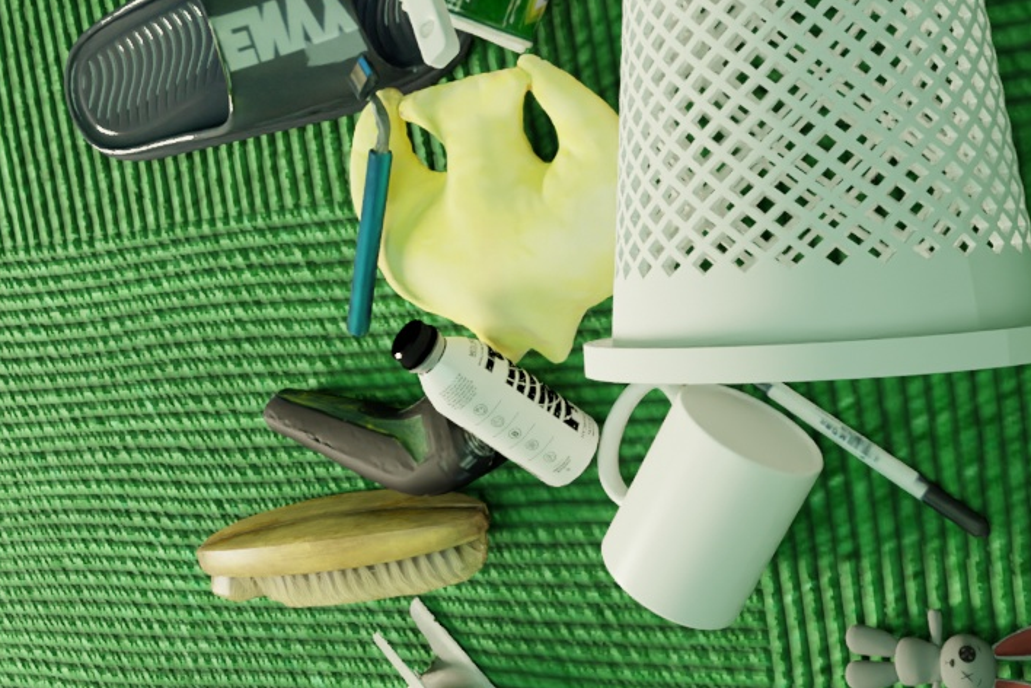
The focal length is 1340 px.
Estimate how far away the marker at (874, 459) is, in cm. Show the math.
Edges: (764, 383), (989, 533)
Real span parallel to the image plane: about 12.9 cm
Apparent span = sqrt((989 - 764)^2 + (533 - 383)^2) = 270 px
Depth = focal length * real span / apparent span = 1340 * 12.9 / 270 = 64.0 cm
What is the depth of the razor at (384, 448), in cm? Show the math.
Edges: (275, 431), (492, 448)
Real span parallel to the image plane: about 11.8 cm
Apparent span = sqrt((492 - 275)^2 + (448 - 431)^2) = 218 px
Depth = focal length * real span / apparent span = 1340 * 11.8 / 218 = 72.5 cm
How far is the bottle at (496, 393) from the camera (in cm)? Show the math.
Edges: (396, 334), (589, 463)
Real span parallel to the image plane: about 11.5 cm
Apparent span = sqrt((589 - 396)^2 + (463 - 334)^2) = 232 px
Depth = focal length * real span / apparent span = 1340 * 11.5 / 232 = 66.4 cm
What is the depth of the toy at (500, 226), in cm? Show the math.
Edges: (519, 57), (517, 360)
Real span parallel to the image plane: about 15.1 cm
Apparent span = sqrt((519 - 517)^2 + (360 - 57)^2) = 303 px
Depth = focal length * real span / apparent span = 1340 * 15.1 / 303 = 66.8 cm
